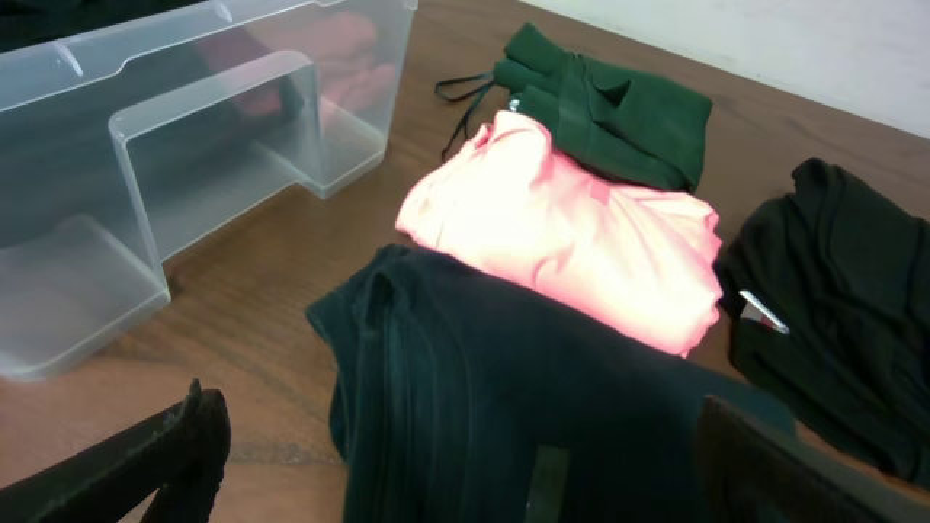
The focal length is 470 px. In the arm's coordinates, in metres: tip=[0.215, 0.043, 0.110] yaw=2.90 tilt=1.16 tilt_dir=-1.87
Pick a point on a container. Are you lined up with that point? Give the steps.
Container: pixel (134, 92)
Where the gripper would land if lowered straight down: below the image
Offset right in the image: about -0.119 m
Offset up in the image: about 0.119 m
Image right, in the arm's axes = (cos(yaw), sin(yaw)) = (cos(2.90), sin(2.90)) = (-0.971, 0.239)
Image up, in the arm's axes = (-sin(yaw), cos(yaw)) = (-0.239, -0.971)
Move = offset right * image right + offset up * image up = -0.119 * (-0.971, 0.239) + 0.119 * (-0.239, -0.971) = (0.087, -0.144) m
New position = tip + move = (0.215, 0.043) + (0.087, -0.144) = (0.302, -0.101) m
Length of the move = sqrt(0.087^2 + (-0.144)^2) = 0.168 m
Lined up (within 0.02 m)? 0.168 >= 0.02, so no
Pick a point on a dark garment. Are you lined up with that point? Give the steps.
Dark garment: pixel (499, 392)
Where the gripper would land if lowered straight down: below the image
Offset right in the image: about 0.023 m
Offset up in the image: about 0.043 m
Image right, in the arm's axes = (cos(yaw), sin(yaw)) = (cos(2.90), sin(2.90)) = (-0.971, 0.239)
Image up, in the arm's axes = (-sin(yaw), cos(yaw)) = (-0.239, -0.971)
Move = offset right * image right + offset up * image up = 0.023 * (-0.971, 0.239) + 0.043 * (-0.239, -0.971) = (-0.033, -0.036) m
New position = tip + move = (0.215, 0.043) + (-0.033, -0.036) = (0.182, 0.007) m
Length of the move = sqrt((-0.033)^2 + (-0.036)^2) = 0.049 m
Lined up (within 0.02 m)? 0.049 >= 0.02, so no
